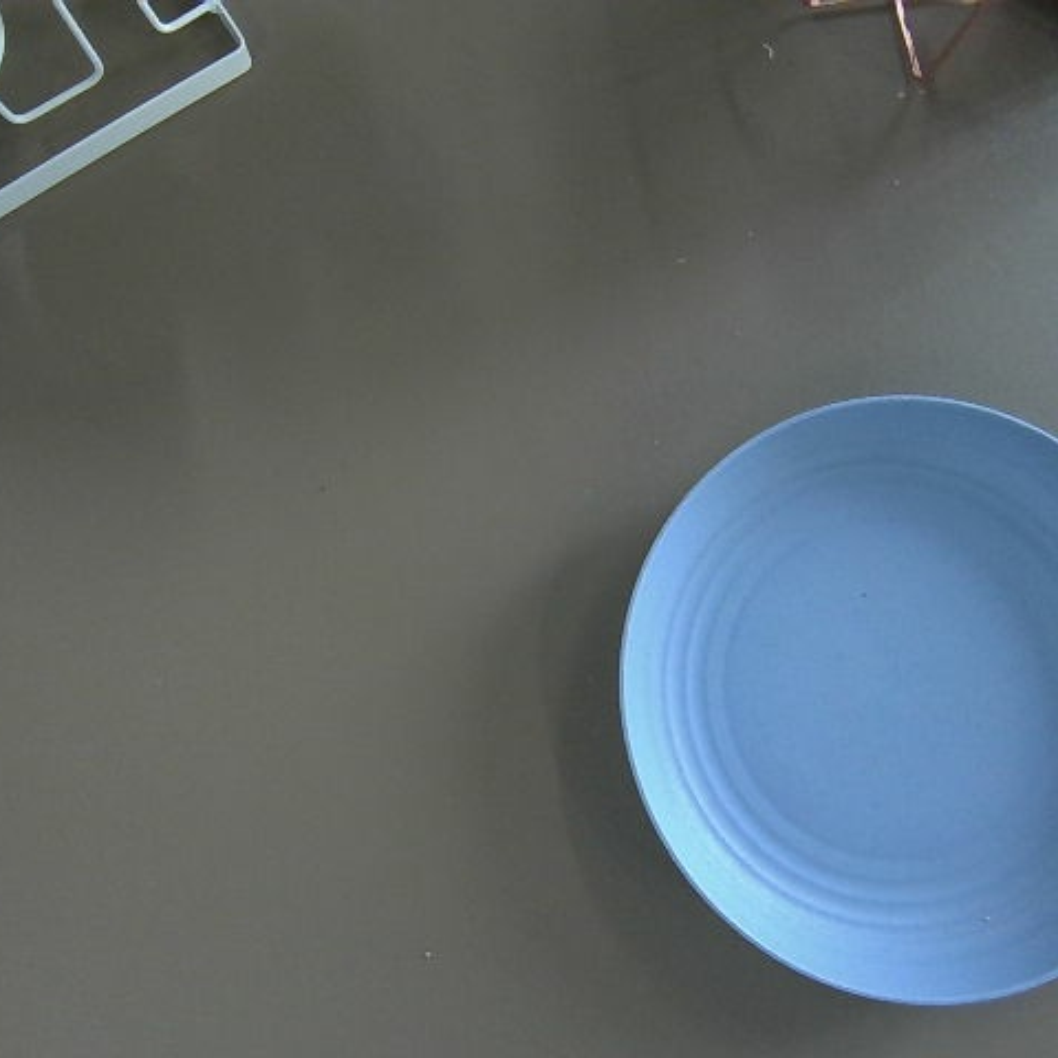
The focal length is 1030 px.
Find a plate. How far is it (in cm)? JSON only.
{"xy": [918, 695], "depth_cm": 40.7}
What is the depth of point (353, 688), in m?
0.409
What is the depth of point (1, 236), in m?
0.437
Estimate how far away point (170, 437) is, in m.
0.424
